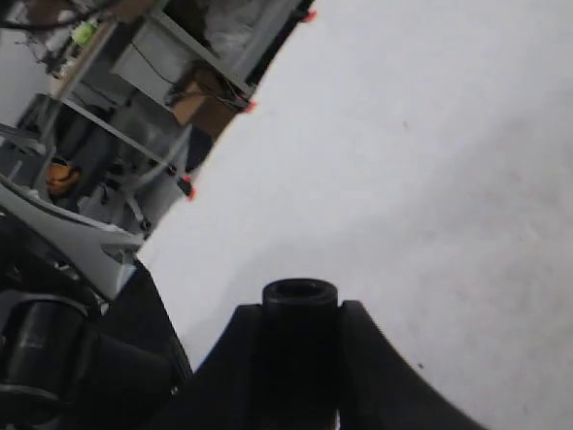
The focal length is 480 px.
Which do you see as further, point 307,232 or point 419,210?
point 307,232

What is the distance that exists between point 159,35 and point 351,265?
80.37 inches

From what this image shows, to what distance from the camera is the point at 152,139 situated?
2651mm

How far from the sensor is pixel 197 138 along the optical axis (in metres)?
2.389

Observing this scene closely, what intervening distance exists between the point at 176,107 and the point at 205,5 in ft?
1.757

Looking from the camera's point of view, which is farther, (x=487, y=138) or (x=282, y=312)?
(x=487, y=138)

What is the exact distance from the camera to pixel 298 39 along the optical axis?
2.140ft

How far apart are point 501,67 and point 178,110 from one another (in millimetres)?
1894

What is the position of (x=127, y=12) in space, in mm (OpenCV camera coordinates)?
(-619, -793, 1861)

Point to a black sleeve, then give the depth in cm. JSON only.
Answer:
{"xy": [300, 361], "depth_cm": 10.5}

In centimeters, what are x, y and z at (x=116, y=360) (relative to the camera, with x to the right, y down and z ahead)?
(-14.7, 12.5, 42.6)

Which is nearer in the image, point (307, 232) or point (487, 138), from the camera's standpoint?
point (487, 138)

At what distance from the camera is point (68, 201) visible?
86.20 inches

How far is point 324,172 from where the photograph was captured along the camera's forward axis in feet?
1.542

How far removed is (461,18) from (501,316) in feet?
0.933

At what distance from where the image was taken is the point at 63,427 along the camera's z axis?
0.402 m

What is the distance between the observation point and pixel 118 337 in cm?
60.5

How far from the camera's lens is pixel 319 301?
0.340 feet
